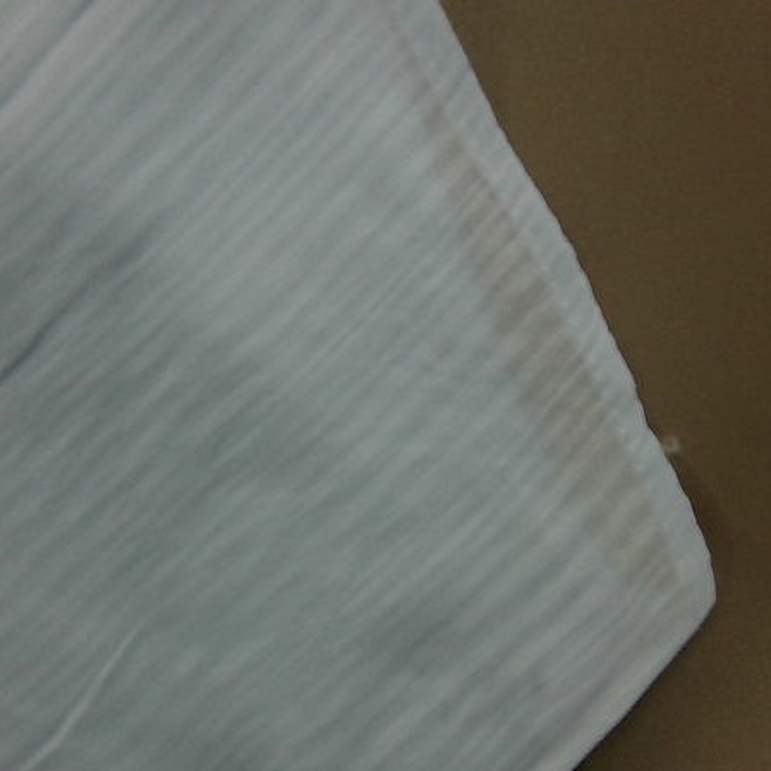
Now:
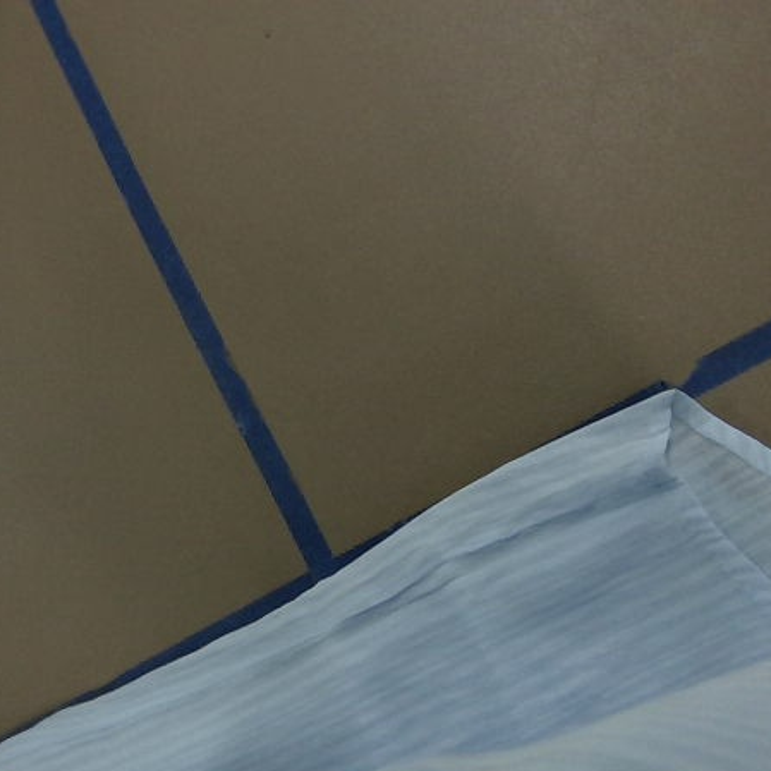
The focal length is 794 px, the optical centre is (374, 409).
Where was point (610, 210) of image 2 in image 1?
out of view
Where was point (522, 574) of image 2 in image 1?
out of view
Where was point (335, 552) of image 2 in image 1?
out of view
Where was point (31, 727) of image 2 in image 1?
out of view
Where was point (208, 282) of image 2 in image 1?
out of view
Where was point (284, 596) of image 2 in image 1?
out of view
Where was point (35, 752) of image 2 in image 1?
out of view
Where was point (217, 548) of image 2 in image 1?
out of view
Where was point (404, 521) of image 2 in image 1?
out of view
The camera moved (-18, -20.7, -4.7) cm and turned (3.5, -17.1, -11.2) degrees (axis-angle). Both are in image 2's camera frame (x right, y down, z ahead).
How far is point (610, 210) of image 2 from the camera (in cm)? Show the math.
Same point in image 1: out of view, so can't triangulate
Estimated depth ≈ 25.3 cm
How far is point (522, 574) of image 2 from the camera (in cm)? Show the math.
Same point in image 1: out of view, so can't triangulate
Estimated depth ≈ 24.8 cm
